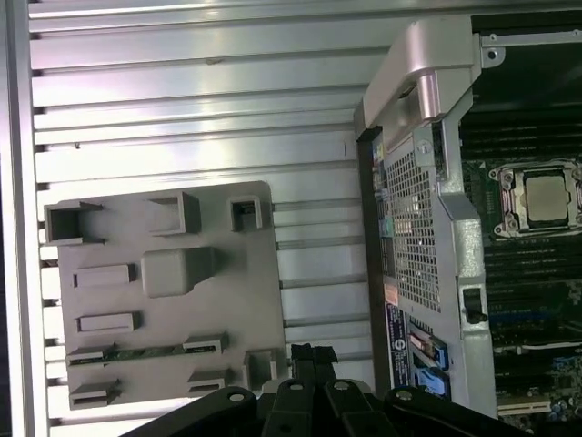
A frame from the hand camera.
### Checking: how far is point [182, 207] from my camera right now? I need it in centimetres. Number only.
32.4

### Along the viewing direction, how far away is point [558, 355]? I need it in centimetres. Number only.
28.7

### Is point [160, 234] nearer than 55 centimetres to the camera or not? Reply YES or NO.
YES

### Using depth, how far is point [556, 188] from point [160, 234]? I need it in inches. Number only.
15.0

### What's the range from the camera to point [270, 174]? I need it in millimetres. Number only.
373

